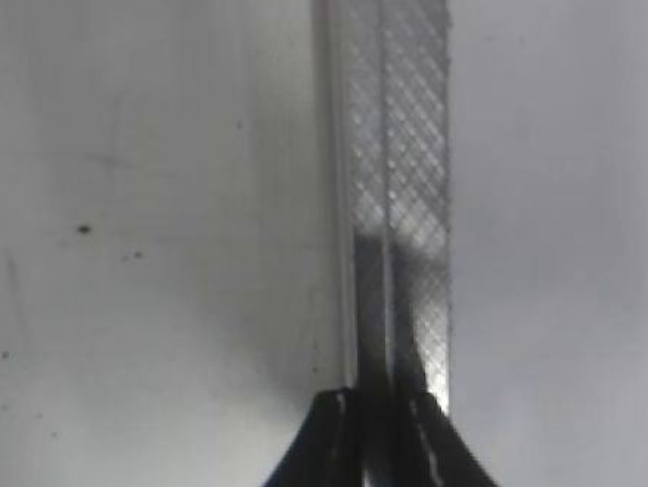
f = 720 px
* **the point at x=64, y=96 depth estimate:** 4.5 inches
* **the point at x=644, y=363 depth estimate:** 5.3 inches
* **the point at x=217, y=80 depth estimate:** 4.5 inches
* **the point at x=626, y=106 depth estimate:** 4.8 inches
* **the point at x=36, y=245 depth estimate:** 4.7 inches
* **the point at x=177, y=449 depth estimate:** 5.1 inches
* **measured depth of the point at x=607, y=291:** 5.1 inches
